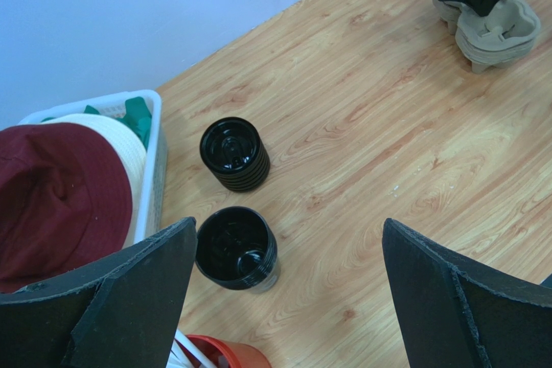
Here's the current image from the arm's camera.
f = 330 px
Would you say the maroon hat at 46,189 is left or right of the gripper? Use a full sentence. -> From the hand's current position, the maroon hat at 46,189 is to the left.
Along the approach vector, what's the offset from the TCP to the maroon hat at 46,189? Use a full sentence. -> The forward distance from the fingertips along the gripper's pointing direction to the maroon hat at 46,189 is 15.0 cm.
